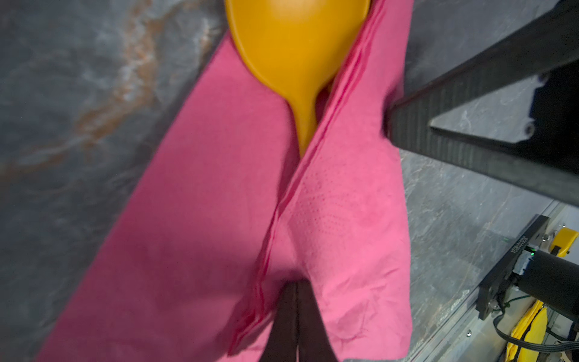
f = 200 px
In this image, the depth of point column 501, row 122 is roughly 17 centimeters.
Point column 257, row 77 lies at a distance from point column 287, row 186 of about 4 centimeters.
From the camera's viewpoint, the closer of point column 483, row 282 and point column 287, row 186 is point column 287, row 186.
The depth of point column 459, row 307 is 24 centimeters.
